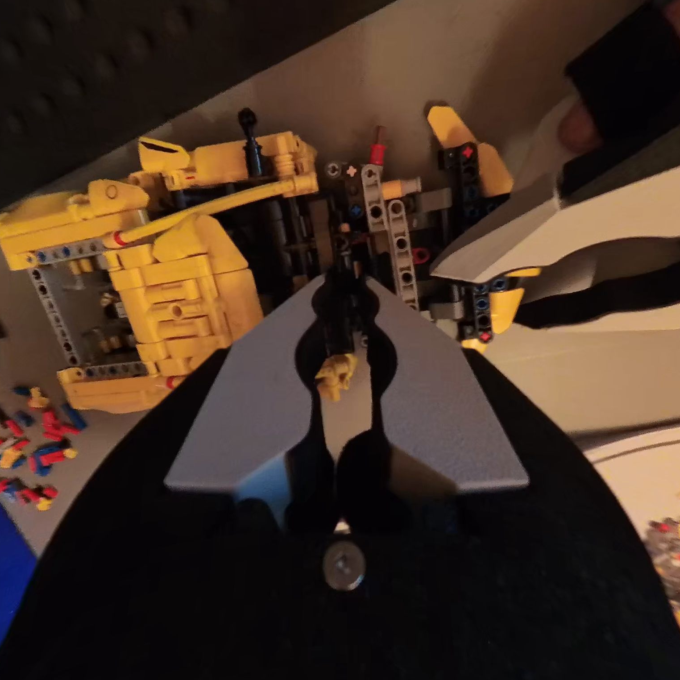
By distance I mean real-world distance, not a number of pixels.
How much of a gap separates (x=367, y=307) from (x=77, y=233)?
145 millimetres

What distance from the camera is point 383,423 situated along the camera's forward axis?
2.99 inches

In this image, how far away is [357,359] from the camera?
0.210 m

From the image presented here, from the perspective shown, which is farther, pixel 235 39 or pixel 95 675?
pixel 235 39

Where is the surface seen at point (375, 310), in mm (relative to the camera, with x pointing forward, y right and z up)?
(113, 12, 10)

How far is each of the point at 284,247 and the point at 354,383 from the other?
0.098 meters

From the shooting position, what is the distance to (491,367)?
3.48 inches

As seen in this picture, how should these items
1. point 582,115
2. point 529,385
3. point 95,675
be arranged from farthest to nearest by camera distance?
point 529,385
point 582,115
point 95,675

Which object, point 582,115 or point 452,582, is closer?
point 452,582

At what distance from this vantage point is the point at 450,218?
14.8cm

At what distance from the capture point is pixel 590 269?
162mm

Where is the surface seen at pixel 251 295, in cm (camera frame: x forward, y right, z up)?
(13.9, -3.3, 1.8)

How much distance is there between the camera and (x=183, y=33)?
15.1 cm

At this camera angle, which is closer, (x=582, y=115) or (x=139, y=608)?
(x=139, y=608)

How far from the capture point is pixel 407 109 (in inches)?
6.22

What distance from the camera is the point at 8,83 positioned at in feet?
0.574

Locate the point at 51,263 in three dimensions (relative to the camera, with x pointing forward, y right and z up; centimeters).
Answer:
(19.2, -15.0, 4.2)

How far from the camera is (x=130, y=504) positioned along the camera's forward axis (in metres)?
0.064

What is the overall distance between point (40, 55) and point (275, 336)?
19.3 centimetres

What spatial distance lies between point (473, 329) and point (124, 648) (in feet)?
0.511

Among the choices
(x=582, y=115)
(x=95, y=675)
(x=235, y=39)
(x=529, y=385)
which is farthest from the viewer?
(x=529, y=385)

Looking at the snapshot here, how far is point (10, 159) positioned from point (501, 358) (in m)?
0.288

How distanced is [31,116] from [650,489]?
0.375 m
